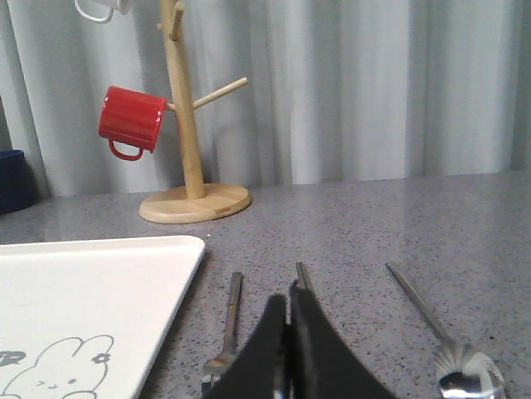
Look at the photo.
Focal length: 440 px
[request] Give me the in-plane correction for aiming the gripper at the spoon.
(A) right 0.10 m; down 0.11 m (B) left 0.10 m; down 0.11 m (C) left 0.10 m; up 0.11 m (D) right 0.10 m; up 0.11 m
[reply] A
[request] Determine how far the end effector tips are from the tray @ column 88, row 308.
(A) 0.30 m (B) 0.16 m
[reply] A
[request] Along the viewing direction, how far away is the spoon?
(A) 0.11 m (B) 0.25 m
[reply] B
